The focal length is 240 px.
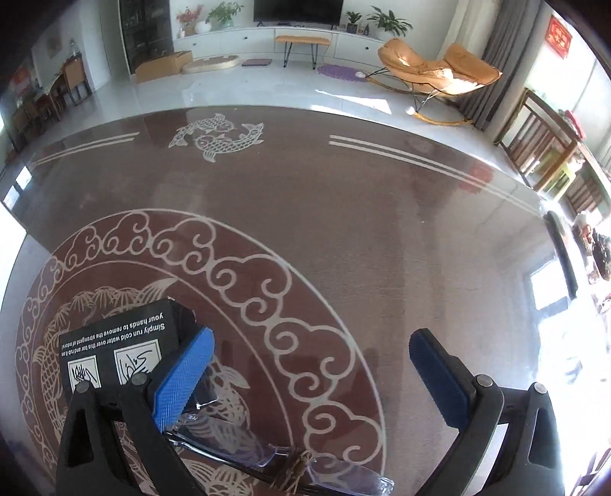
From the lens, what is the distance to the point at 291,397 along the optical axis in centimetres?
12.1

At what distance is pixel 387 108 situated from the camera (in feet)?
4.36

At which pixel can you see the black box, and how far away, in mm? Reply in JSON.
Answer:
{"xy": [114, 343], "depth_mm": 91}

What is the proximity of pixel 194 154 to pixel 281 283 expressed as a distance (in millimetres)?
169

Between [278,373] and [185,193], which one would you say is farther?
[185,193]

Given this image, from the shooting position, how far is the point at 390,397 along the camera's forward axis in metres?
0.12

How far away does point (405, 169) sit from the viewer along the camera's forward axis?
22.4 centimetres

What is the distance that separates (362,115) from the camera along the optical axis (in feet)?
4.04

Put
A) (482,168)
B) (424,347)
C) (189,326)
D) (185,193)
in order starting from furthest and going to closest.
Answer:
(482,168)
(185,193)
(189,326)
(424,347)

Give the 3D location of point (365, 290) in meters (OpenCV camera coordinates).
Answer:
(0.038, 0.019, 0.157)

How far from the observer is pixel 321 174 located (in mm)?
203

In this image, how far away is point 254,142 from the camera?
8.61 inches

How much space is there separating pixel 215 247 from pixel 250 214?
0.122 feet

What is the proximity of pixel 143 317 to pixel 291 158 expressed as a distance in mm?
183

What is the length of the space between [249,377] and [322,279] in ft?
0.26

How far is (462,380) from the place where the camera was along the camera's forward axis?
0.06 metres

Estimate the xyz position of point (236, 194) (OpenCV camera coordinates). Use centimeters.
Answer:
(-6.0, -5.7, 18.4)

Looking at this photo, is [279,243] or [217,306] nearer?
[217,306]
